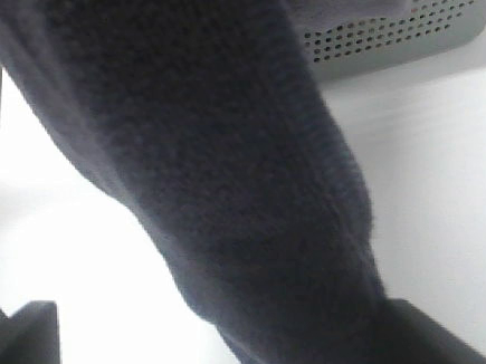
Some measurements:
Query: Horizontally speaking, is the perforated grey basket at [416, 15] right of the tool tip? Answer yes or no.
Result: yes
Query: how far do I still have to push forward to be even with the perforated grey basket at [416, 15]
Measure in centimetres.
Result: 40.8 centimetres
